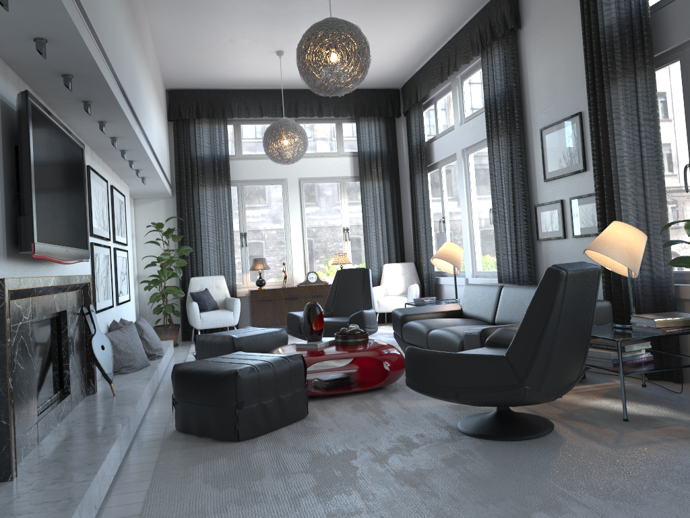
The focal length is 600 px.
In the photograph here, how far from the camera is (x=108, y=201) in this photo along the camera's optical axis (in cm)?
512

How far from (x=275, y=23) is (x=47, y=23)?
12.8ft

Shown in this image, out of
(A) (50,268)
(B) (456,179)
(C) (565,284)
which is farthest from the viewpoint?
(B) (456,179)

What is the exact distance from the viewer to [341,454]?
9.11 ft

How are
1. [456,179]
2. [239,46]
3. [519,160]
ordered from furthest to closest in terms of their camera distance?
[456,179]
[239,46]
[519,160]

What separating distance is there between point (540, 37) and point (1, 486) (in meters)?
4.93

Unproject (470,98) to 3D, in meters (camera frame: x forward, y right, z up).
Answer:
(6.70, 1.41, 1.53)

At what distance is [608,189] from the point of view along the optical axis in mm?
4219

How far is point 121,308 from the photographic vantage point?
5638 millimetres

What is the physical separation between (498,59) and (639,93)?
6.63 feet

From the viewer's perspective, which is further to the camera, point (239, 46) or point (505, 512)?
point (239, 46)

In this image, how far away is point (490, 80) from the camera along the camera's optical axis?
19.1 feet

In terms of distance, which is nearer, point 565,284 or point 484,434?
point 565,284

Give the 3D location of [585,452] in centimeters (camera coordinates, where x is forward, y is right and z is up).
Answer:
(257, 103, -94)

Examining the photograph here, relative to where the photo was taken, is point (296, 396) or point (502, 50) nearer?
point (296, 396)

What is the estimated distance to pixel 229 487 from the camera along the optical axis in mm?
2455

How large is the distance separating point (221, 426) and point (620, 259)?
7.72 ft

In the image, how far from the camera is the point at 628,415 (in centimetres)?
308

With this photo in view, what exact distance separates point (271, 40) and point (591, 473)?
536 cm

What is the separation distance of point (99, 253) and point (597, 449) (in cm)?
368

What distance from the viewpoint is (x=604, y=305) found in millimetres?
3789

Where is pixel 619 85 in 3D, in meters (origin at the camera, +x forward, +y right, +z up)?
(4.04, 1.86, 1.01)

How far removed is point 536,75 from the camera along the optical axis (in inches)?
206
